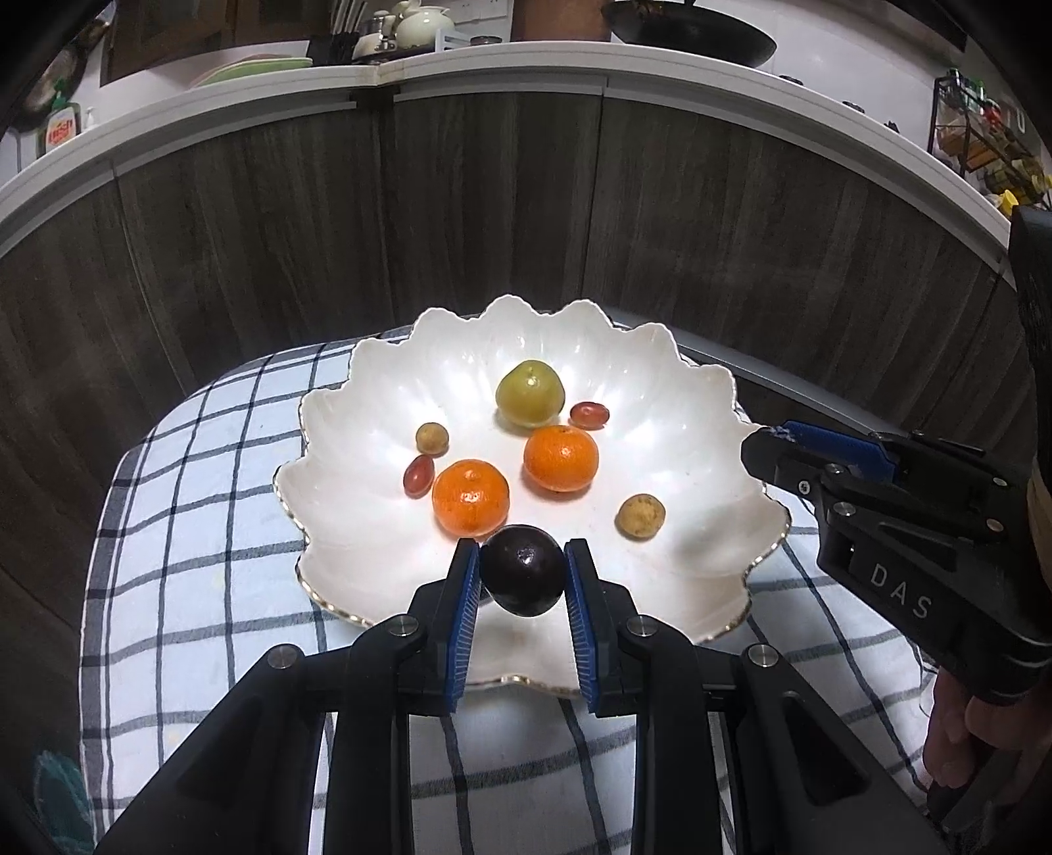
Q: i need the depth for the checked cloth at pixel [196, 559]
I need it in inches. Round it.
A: I'd say 8 in.
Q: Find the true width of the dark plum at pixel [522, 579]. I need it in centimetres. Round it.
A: About 3 cm across.
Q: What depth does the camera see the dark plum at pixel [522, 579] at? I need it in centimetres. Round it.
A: I'd estimate 11 cm.
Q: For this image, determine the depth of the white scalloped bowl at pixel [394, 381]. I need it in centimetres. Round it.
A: 28 cm from the camera.
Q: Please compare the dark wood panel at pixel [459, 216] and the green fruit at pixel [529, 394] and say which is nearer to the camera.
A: The green fruit.
